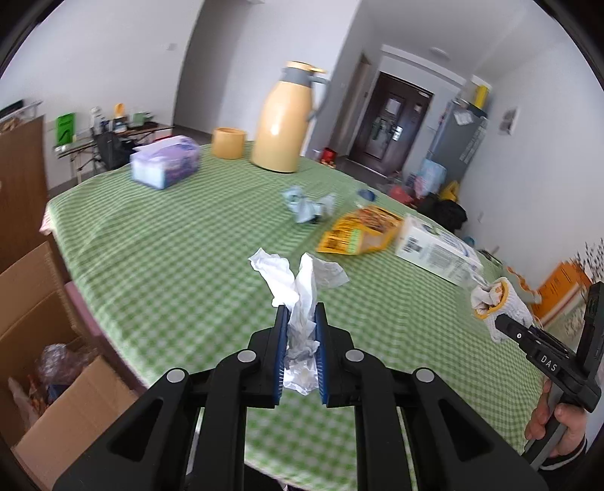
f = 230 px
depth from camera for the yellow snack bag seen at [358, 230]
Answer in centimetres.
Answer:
34.6cm
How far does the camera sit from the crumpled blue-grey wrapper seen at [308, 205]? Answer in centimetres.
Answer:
38.9cm
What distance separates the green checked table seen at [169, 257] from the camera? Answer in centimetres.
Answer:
26.5cm
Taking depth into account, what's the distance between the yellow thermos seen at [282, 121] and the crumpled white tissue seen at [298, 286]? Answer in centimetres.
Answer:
52.5cm
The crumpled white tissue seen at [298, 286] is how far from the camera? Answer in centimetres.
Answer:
12.7cm
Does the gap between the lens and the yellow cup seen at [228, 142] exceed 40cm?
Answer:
yes
